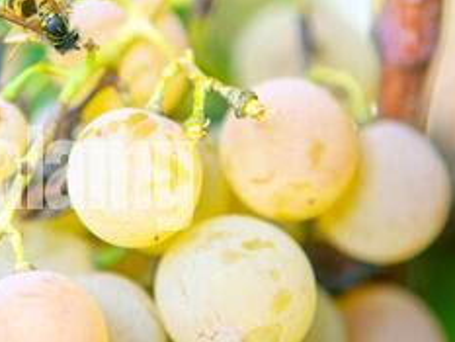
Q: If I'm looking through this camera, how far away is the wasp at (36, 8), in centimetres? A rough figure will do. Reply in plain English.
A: From where the picture was taken, the wasp at (36, 8) is about 20 centimetres away.
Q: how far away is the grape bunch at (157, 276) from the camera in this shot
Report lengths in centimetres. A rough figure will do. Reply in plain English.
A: From the viewpoint of this photo, the grape bunch at (157, 276) is 22 centimetres away.
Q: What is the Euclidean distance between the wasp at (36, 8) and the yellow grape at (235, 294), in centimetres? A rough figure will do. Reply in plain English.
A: Measured in 3D, the distance from the wasp at (36, 8) to the yellow grape at (235, 294) is 4 centimetres.
